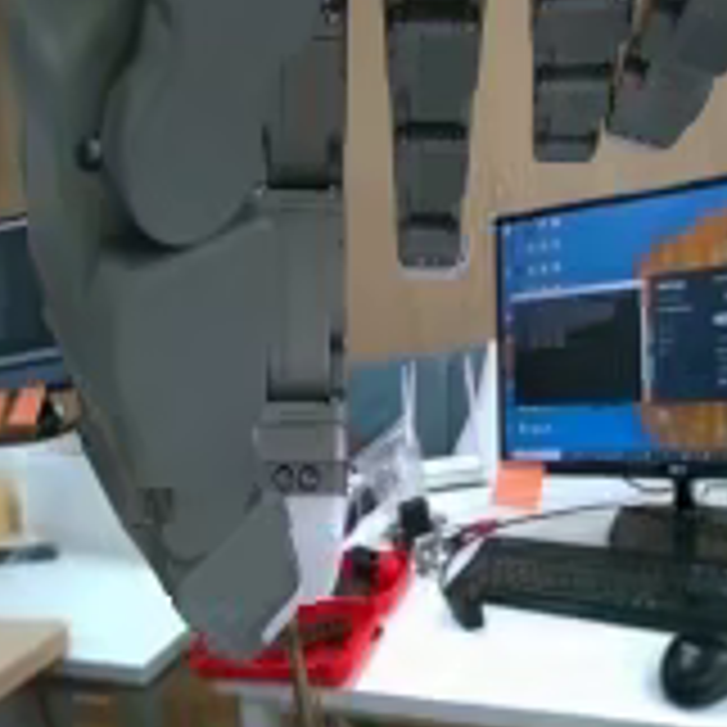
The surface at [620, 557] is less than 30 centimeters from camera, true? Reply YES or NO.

NO

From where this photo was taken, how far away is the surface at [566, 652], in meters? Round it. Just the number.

0.68

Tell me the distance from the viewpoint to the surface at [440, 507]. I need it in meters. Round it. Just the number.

1.20

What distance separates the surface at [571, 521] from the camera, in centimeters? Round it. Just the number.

101

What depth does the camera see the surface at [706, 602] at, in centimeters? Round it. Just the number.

69

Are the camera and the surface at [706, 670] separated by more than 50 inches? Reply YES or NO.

NO

